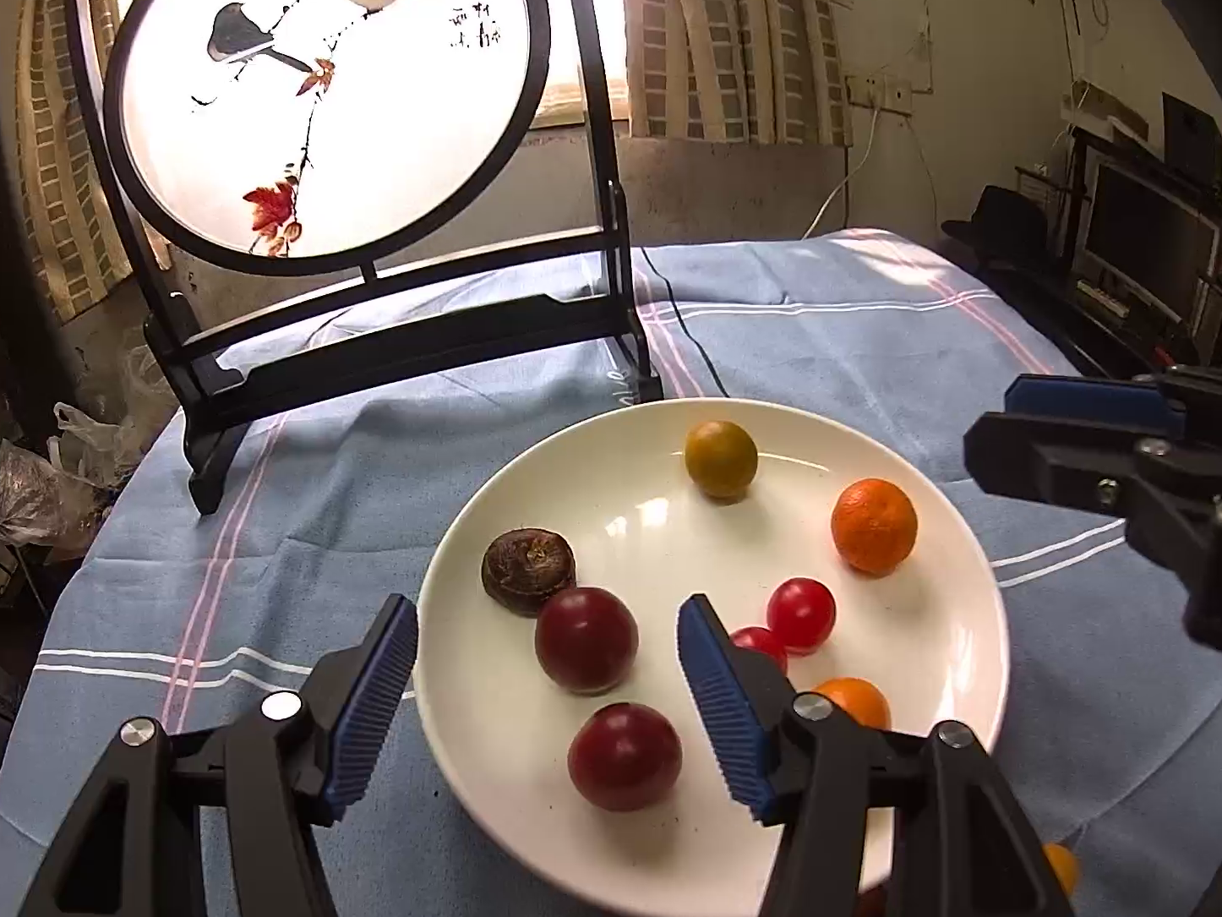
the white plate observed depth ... 16.4 cm
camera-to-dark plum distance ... 18.2 cm
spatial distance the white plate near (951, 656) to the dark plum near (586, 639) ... 16.3 cm
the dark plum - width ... 4.0 cm
